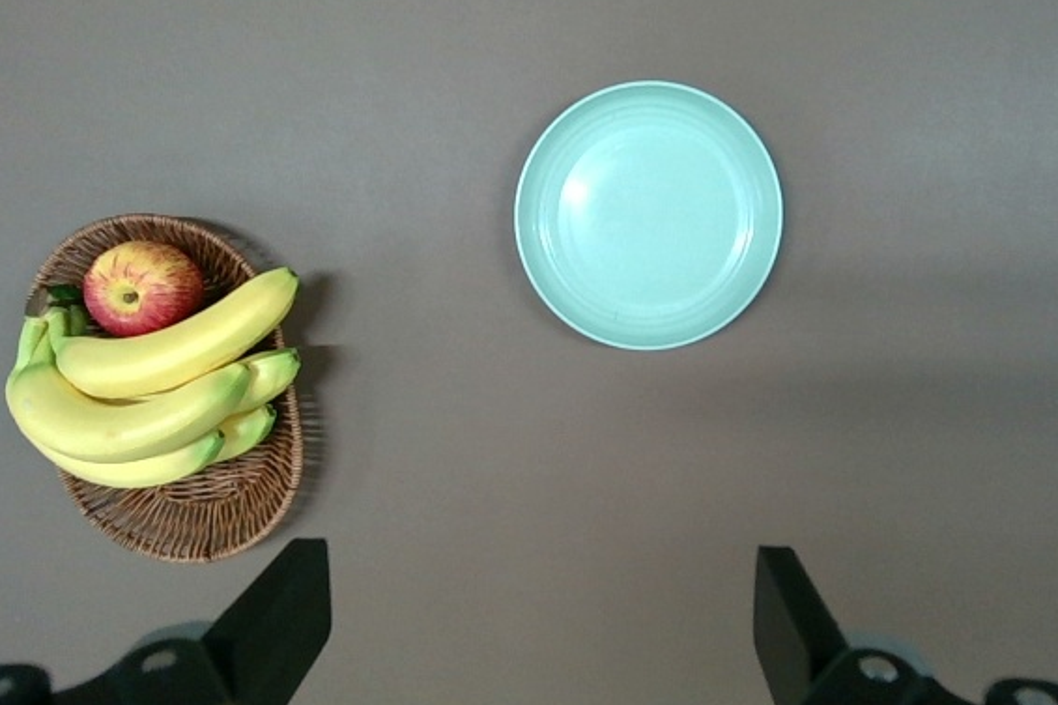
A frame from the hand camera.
The breadth of the mint-green plate located at (647, 210) is about 19.8 centimetres.
Checking the apple located at (141, 287) against the brown wicker basket located at (202, 518), the farther from the camera turns out to be the brown wicker basket.
The estimated depth of the mint-green plate located at (647, 210) from the camera is 55.6 centimetres.
